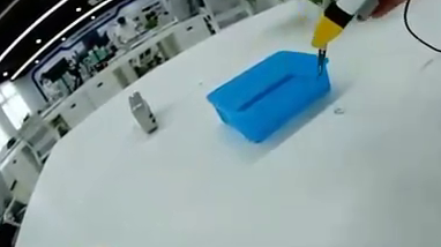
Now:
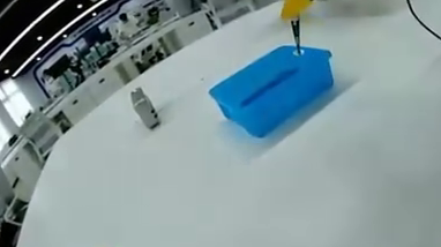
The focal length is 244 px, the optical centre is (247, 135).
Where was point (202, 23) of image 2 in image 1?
[200, 28]
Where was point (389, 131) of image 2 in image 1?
[385, 134]
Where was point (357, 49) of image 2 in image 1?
[354, 53]
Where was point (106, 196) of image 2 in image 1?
[105, 200]
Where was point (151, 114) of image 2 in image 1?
[149, 119]
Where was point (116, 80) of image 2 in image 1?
[114, 84]
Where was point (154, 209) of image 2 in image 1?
[152, 212]
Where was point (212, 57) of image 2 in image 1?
[211, 61]
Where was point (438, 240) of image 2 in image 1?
[434, 241]
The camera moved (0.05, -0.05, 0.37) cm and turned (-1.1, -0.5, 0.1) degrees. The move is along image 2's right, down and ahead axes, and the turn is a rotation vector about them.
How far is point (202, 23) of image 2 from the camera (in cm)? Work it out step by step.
In image 1: (200, 28)
Lens distortion: too large to triangulate
Depth by eye ≈ 252.5 cm
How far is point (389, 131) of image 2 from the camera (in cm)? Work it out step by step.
In image 1: (385, 134)
Lens distortion: too large to triangulate
Depth by eye ≈ 24.4 cm
